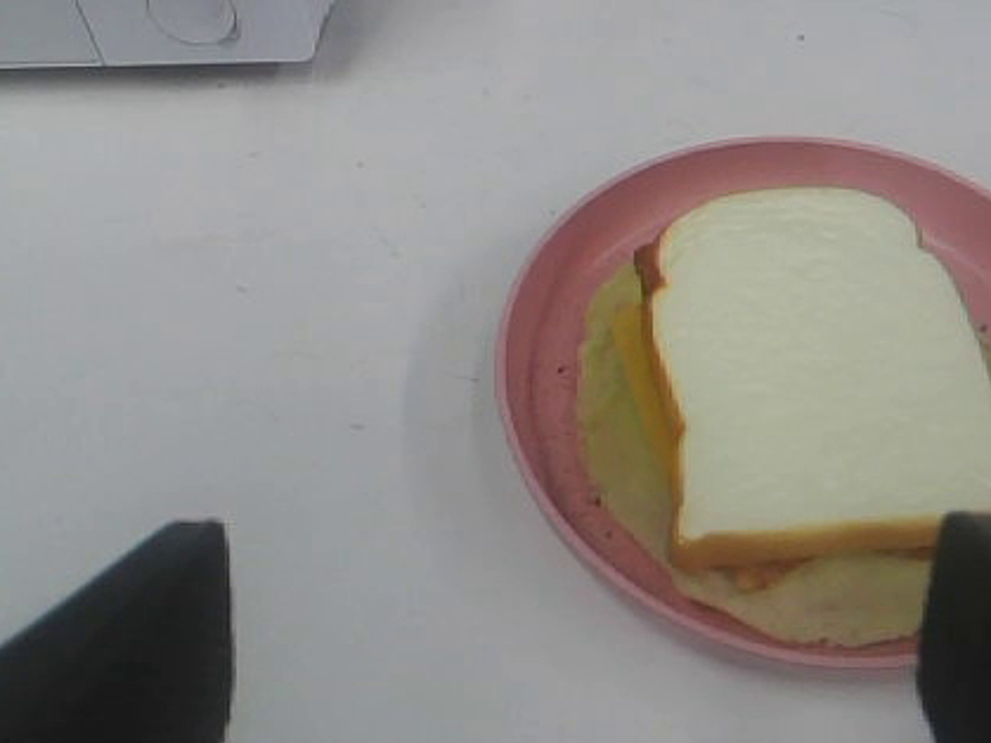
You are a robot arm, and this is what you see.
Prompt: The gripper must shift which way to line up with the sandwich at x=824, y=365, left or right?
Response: Right

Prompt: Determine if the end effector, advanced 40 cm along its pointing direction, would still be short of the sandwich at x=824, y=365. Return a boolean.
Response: False

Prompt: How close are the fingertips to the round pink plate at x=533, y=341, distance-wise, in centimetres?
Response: 30.0 cm

